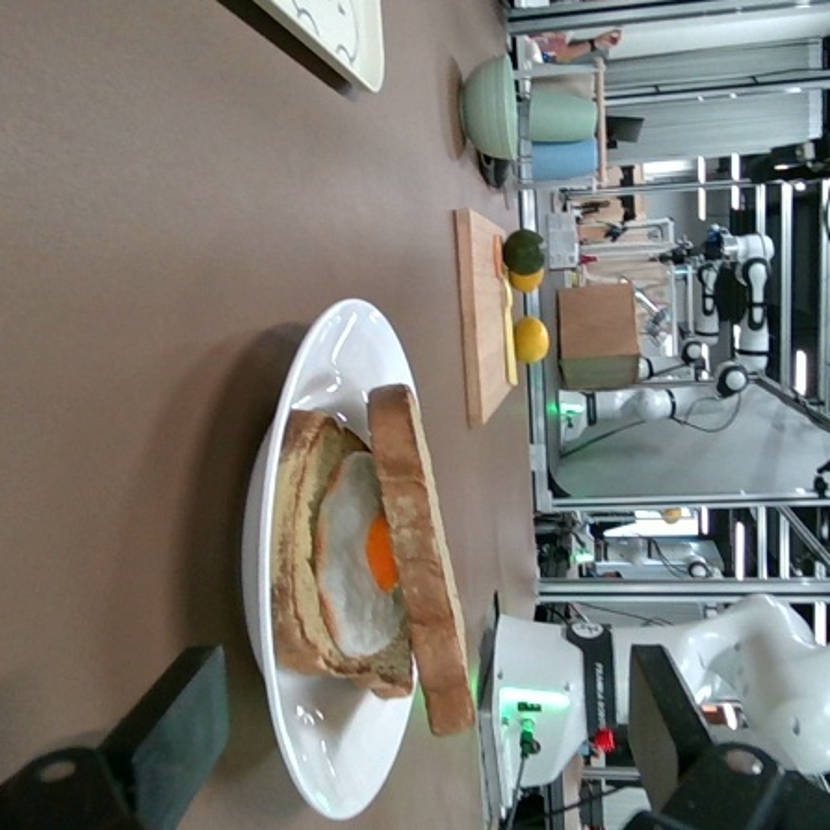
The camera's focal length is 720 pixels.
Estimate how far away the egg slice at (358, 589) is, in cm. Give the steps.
Actual span: about 8.2 cm
Edges: (337, 472), (371, 654)
Span in the image = sqrt((371 - 337)^2 + (654 - 472)^2) = 185 px
Distance = focal length * actual span / span in the image = 720 * 8.2 / 185 = 31.9 cm
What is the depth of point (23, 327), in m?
0.173
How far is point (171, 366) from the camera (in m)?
0.235
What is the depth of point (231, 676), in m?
0.263
